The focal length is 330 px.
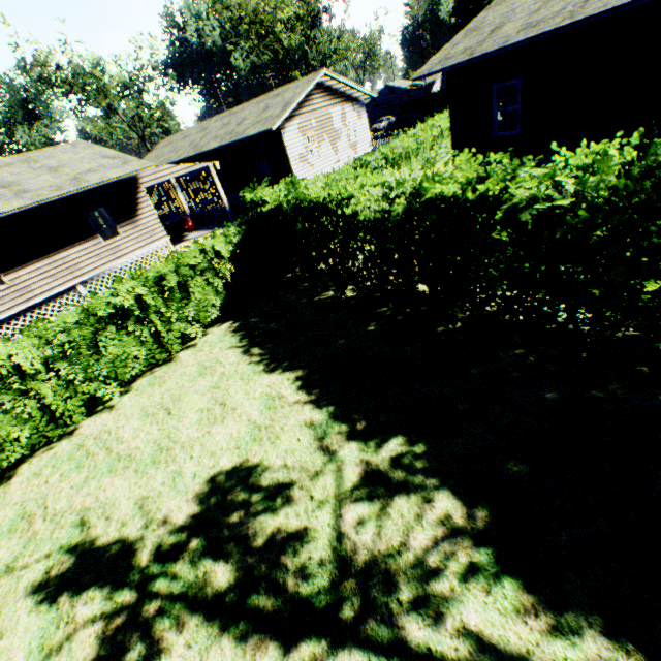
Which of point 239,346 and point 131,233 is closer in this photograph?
point 239,346

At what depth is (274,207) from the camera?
947cm

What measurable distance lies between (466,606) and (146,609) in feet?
12.1

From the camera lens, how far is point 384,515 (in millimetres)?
4121

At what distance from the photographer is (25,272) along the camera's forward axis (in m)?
14.0

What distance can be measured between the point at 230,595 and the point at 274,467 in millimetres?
1643

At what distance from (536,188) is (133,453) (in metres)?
7.88

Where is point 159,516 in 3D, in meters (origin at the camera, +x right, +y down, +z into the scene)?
(-2.58, 2.81, 4.98)

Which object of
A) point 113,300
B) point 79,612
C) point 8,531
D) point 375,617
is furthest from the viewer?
point 113,300

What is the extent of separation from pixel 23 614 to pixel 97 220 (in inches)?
962

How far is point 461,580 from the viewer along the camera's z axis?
3393mm

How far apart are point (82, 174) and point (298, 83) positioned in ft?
50.0

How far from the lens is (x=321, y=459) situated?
5.05 meters

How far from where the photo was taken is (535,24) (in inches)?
358

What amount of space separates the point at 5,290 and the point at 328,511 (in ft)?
55.1

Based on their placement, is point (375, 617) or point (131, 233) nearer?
point (375, 617)

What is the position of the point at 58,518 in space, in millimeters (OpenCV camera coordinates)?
(-4506, 3121, 5473)

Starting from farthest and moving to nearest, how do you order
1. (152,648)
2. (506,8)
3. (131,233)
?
(131,233) > (506,8) > (152,648)

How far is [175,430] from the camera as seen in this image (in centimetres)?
652

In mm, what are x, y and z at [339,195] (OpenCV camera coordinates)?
(189, -2906, 7125)

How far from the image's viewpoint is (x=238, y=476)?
520 cm

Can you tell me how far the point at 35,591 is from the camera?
454 cm
